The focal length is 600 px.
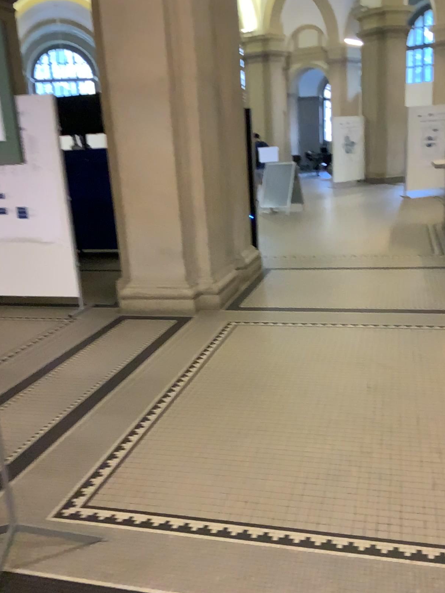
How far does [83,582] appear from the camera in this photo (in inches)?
80.3

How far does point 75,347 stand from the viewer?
441 centimetres

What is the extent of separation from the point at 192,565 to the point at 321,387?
1615 millimetres

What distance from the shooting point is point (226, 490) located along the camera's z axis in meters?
2.52

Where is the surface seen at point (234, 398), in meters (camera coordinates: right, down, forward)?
(0.07, 0.58, 3.40)

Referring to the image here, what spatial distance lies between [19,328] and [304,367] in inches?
99.9

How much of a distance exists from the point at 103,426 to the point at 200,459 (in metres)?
0.66

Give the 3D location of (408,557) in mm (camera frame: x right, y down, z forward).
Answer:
(641, 903, 2040)

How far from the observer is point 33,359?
423cm

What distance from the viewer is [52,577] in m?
2.08

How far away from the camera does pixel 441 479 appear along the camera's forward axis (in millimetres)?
2489

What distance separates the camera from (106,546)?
222cm

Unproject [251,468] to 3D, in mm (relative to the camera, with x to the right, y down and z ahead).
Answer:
(131, 775, 2681)

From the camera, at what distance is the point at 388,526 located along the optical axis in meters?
2.21

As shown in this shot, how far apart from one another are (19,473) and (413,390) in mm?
2131

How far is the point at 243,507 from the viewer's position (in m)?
2.40

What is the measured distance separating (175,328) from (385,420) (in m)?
2.13
